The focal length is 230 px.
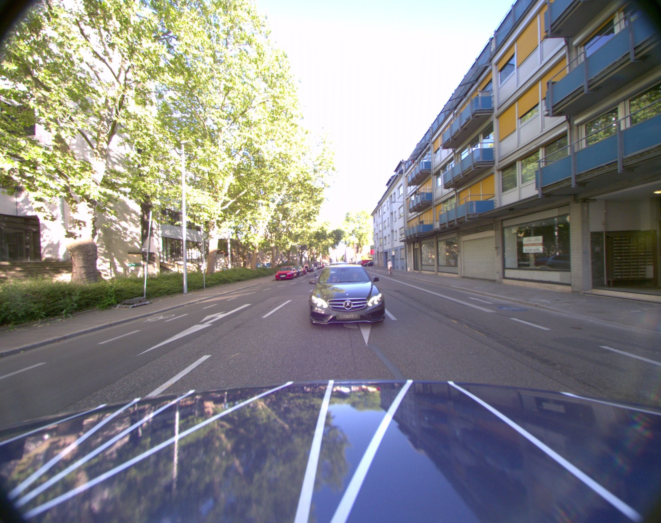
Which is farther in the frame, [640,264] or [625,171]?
[640,264]

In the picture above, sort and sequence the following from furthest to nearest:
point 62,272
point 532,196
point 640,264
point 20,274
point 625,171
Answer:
point 62,272 > point 20,274 > point 532,196 > point 640,264 > point 625,171

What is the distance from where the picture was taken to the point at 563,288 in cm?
900

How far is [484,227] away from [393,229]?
22244 millimetres

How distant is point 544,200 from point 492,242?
17.7 ft

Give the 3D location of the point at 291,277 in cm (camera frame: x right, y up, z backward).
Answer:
(-405, -137, -2358)

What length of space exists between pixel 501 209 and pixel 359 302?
964cm

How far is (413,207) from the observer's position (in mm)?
22867

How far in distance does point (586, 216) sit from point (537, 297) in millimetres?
3201

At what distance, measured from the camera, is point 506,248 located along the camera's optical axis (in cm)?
1210

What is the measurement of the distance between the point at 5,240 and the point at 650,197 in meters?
32.8

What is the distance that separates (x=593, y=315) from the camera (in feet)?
20.6

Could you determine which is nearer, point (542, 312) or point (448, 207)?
point (542, 312)

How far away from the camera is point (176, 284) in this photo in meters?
13.6

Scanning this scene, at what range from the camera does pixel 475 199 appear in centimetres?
1435

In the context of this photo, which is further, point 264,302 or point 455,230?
point 455,230

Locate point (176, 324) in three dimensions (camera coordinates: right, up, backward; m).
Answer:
(-4.89, -1.89, -7.29)

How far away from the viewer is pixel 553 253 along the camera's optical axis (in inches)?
634

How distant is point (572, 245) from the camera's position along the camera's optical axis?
27.7 feet

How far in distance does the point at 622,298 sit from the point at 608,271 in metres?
1.30

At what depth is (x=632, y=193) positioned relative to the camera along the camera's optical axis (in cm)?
690

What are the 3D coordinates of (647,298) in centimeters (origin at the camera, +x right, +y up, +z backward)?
(915, -99, -673)

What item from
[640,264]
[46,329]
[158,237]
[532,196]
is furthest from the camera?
[158,237]
